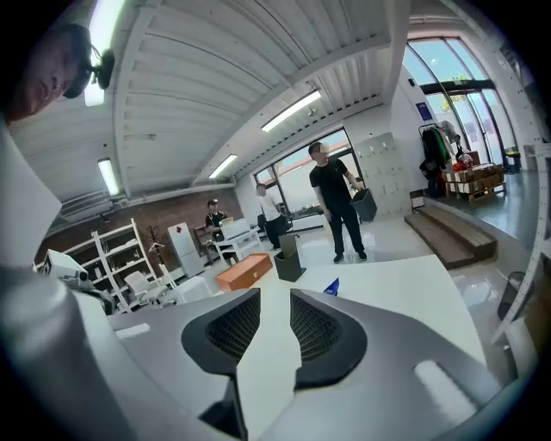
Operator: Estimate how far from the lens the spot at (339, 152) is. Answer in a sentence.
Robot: I'd estimate 314 cm.
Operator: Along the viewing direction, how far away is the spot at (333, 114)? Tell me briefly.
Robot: Somewhere near 255 cm.
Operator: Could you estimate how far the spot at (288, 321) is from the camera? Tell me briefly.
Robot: 29 cm, roughly.
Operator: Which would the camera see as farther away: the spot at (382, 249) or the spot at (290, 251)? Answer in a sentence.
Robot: The spot at (382, 249) sits farther back.
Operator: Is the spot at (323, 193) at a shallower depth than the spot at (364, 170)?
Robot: yes
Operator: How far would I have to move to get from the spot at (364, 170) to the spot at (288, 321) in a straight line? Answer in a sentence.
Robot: I get 322 cm.
